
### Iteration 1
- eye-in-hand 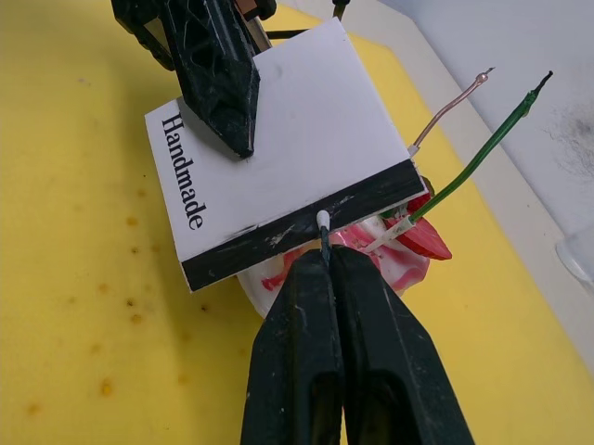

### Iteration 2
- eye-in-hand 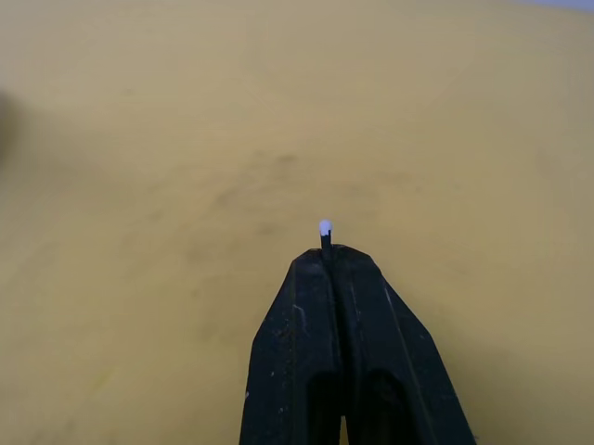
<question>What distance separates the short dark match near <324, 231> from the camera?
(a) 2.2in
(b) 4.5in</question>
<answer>(b) 4.5in</answer>
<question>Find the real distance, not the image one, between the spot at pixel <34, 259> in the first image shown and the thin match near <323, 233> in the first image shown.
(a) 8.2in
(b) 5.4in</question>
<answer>(b) 5.4in</answer>
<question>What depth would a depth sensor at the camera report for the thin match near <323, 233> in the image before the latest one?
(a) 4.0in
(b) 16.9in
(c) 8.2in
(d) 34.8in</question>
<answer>(a) 4.0in</answer>
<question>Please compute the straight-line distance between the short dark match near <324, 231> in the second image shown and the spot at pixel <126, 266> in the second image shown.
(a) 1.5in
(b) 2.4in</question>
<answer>(b) 2.4in</answer>
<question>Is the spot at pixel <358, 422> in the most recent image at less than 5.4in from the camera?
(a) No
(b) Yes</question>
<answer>(b) Yes</answer>
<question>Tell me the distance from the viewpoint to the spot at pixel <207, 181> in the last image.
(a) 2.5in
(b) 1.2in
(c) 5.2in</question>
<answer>(c) 5.2in</answer>
